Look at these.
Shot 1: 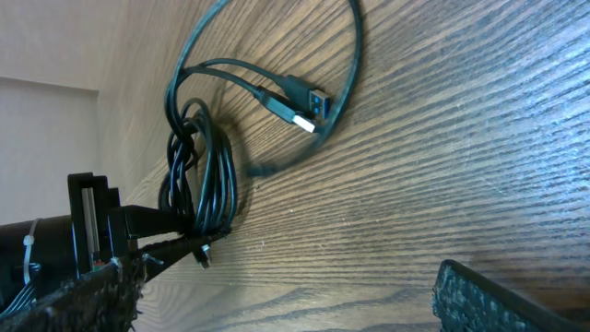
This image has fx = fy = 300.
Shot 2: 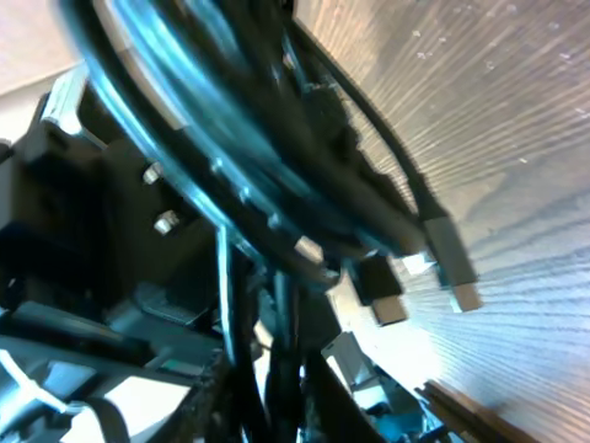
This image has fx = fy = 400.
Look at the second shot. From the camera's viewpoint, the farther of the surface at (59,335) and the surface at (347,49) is the surface at (347,49).
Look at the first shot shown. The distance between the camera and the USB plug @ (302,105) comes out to 17 cm.
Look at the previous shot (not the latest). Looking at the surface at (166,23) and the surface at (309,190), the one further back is the surface at (166,23).
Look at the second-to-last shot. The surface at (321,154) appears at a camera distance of 17 cm.
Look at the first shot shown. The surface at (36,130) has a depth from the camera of 80 cm.
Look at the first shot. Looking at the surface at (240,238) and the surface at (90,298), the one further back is the surface at (240,238).
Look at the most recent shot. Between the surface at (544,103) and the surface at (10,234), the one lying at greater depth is the surface at (544,103).
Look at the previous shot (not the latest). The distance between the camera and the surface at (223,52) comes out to 25 cm.
